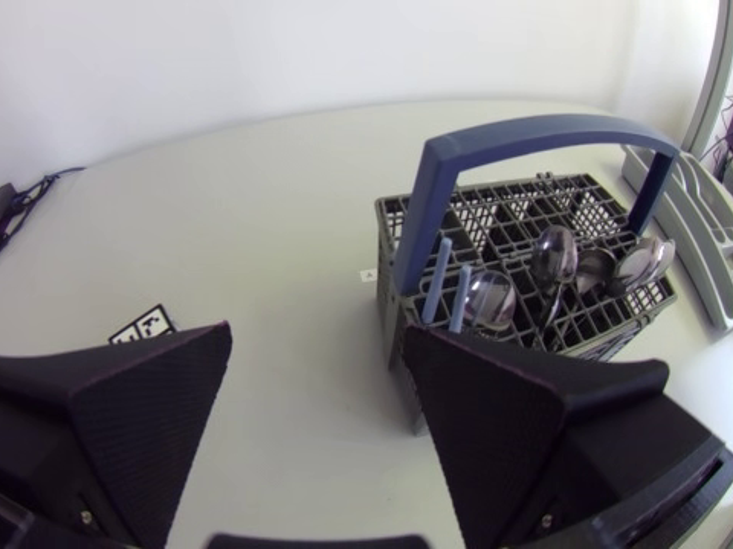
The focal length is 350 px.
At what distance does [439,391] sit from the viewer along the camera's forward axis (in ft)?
0.312

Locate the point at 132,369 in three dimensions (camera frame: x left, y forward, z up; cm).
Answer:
(4.5, 5.4, -2.0)

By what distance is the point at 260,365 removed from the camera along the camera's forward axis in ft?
0.947

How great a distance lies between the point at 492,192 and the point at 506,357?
8.22 inches

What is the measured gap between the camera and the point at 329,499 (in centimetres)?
22.2

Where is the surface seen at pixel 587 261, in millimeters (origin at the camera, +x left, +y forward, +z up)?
(-136, 181, 5)

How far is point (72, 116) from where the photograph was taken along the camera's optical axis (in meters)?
0.416

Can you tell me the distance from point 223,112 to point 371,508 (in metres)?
0.620

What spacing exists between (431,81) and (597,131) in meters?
0.545

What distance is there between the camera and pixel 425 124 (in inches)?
21.20

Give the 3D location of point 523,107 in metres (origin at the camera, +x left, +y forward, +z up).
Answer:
(-0.338, 0.608, 0.334)

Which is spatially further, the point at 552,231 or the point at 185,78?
the point at 185,78

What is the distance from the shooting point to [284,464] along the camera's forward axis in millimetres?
238

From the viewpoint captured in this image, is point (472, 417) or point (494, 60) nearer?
point (472, 417)

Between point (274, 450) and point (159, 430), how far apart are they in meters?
0.211

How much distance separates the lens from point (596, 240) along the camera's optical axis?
0.724ft

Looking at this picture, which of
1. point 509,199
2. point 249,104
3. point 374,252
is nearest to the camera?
point 509,199

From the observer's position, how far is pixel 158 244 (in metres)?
0.373

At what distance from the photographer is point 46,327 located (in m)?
0.287

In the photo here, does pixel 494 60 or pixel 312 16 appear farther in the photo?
pixel 494 60

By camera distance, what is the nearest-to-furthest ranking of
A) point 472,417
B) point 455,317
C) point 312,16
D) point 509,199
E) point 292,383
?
1. point 472,417
2. point 455,317
3. point 509,199
4. point 292,383
5. point 312,16

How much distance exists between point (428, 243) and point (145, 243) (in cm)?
37.4

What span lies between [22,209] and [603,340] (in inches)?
33.93
